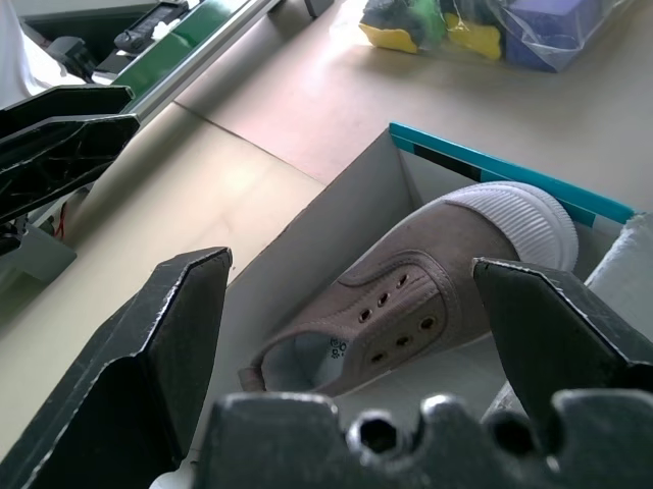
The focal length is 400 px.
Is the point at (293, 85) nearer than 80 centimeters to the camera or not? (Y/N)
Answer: Y.
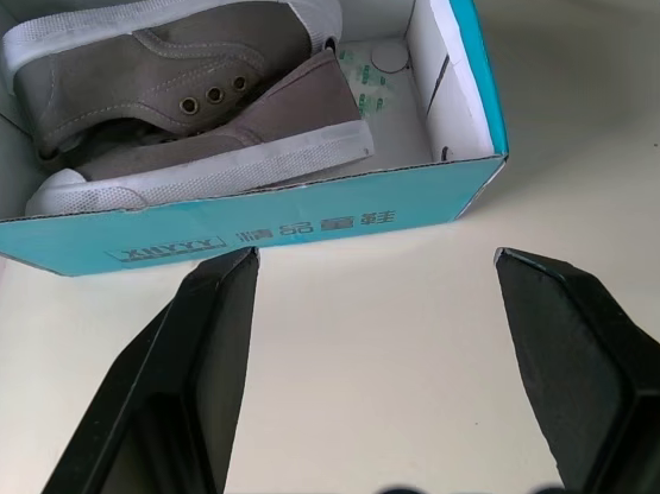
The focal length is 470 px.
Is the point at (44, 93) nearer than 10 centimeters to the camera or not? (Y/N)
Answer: N.
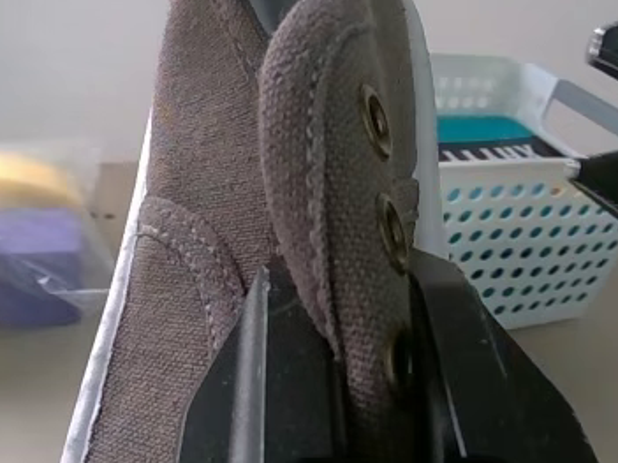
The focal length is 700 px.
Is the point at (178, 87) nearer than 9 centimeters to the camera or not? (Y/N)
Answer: N.
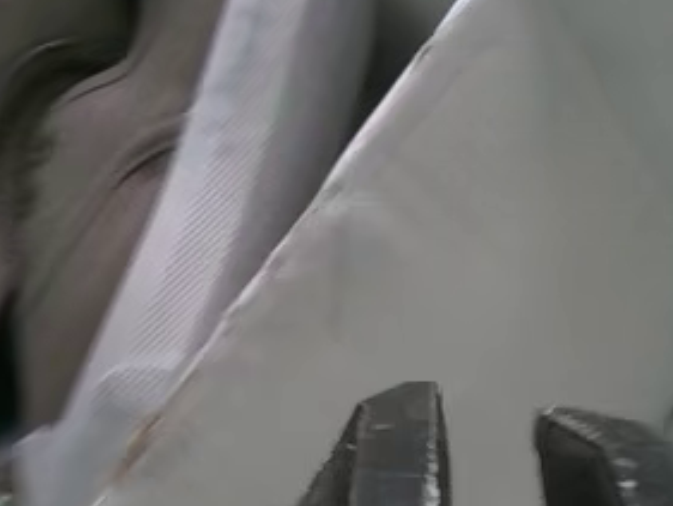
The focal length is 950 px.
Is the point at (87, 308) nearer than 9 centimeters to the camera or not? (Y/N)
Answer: N.
